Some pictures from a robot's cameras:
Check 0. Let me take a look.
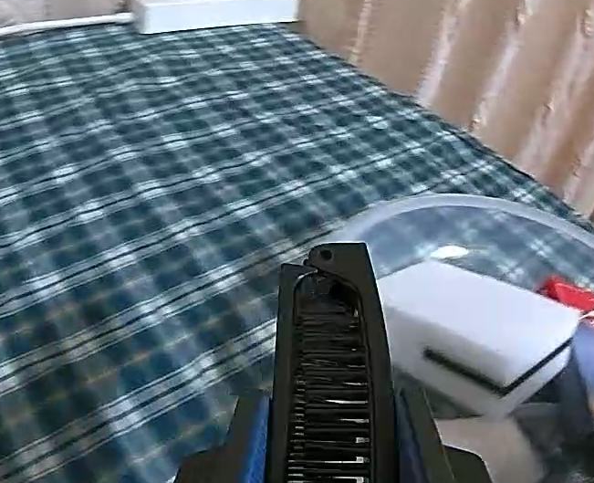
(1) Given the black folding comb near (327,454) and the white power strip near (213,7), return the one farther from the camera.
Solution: white power strip
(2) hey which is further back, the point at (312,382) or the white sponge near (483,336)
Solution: white sponge near (483,336)
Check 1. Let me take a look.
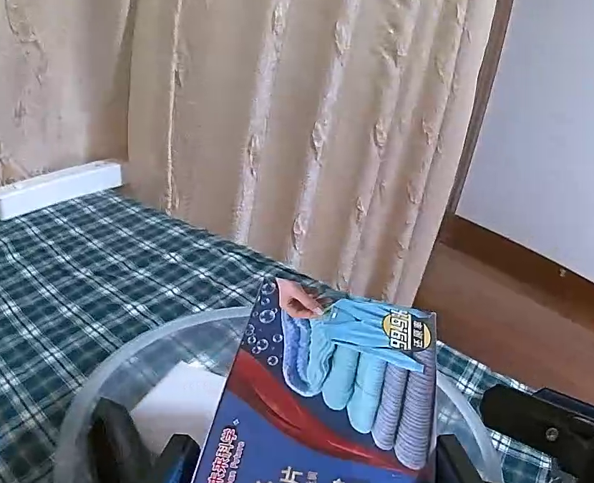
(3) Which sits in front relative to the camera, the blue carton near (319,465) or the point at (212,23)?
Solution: blue carton near (319,465)
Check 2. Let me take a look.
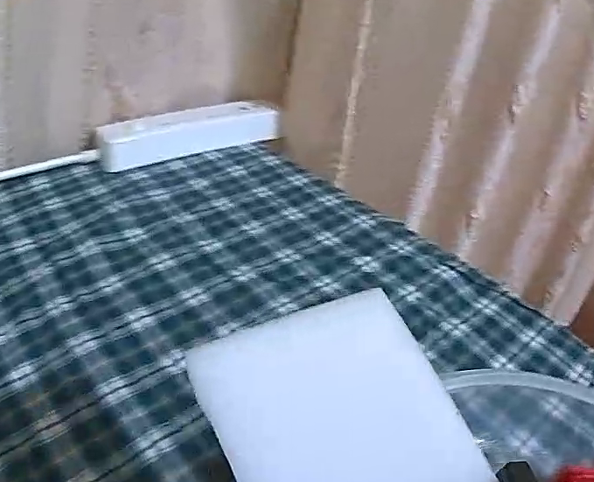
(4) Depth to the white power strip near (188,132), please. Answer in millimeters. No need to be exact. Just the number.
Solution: 469
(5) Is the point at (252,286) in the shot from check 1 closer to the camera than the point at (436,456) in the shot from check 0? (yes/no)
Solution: No
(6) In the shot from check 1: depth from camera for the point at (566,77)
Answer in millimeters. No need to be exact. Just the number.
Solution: 1990
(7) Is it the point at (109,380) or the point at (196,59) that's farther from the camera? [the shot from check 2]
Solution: point at (196,59)
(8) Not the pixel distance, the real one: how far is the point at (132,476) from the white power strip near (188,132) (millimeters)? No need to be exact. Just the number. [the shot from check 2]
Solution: 326
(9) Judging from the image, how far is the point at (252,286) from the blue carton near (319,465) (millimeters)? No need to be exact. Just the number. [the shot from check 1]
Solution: 283
